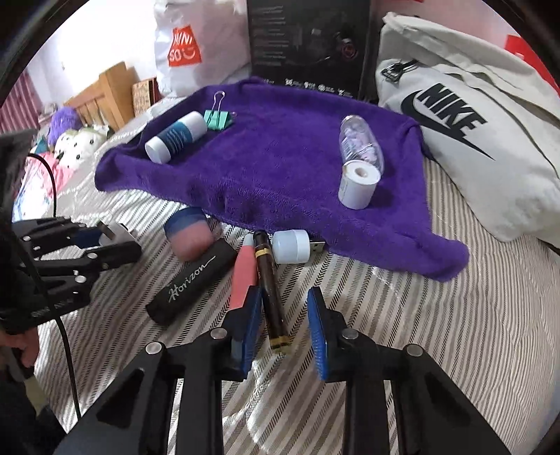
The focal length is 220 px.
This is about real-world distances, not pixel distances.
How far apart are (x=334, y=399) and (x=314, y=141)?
9.52 inches

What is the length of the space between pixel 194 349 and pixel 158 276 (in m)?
0.11

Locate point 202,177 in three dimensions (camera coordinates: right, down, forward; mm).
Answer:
(-63, -46, 151)

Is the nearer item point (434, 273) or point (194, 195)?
point (434, 273)

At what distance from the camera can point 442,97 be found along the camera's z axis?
0.16m

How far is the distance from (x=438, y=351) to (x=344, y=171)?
0.510 ft

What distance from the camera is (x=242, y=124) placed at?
252 mm

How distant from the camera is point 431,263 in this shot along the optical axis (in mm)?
117

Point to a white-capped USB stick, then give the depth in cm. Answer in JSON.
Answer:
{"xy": [292, 247], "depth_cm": 13.9}

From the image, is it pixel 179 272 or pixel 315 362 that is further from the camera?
pixel 179 272

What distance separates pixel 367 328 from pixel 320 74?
1.220ft

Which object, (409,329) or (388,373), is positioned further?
(409,329)

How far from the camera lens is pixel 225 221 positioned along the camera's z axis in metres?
0.17

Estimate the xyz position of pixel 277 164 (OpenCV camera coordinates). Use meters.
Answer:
(-0.007, -0.072, 0.204)

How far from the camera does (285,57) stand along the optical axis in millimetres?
277

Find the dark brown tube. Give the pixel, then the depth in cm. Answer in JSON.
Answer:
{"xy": [271, 294], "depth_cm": 12.1}

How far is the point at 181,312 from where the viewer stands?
132 millimetres

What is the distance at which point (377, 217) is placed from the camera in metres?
0.17

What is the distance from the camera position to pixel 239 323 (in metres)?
0.08
